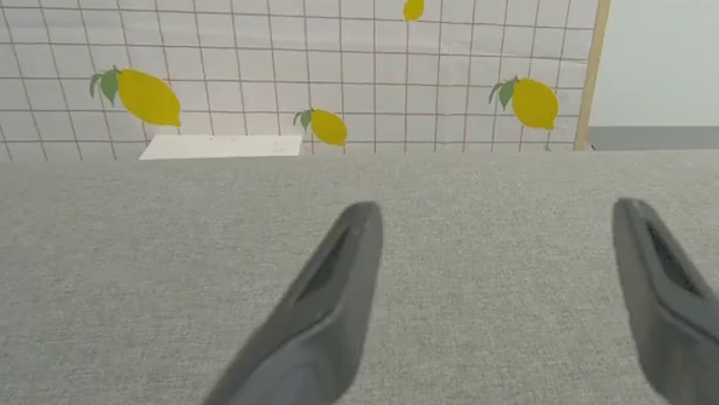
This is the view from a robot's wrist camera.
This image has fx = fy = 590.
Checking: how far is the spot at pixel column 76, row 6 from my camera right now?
88 cm.

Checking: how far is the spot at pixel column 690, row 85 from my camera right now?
110 cm.

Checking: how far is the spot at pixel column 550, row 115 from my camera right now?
96 cm.

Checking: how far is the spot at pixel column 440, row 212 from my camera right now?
37 cm.

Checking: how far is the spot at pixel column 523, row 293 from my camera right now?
30 cm.

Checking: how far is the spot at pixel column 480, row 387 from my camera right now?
25 cm.

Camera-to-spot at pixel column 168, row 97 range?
96 cm.

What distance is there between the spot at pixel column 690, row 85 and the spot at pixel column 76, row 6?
108 cm.

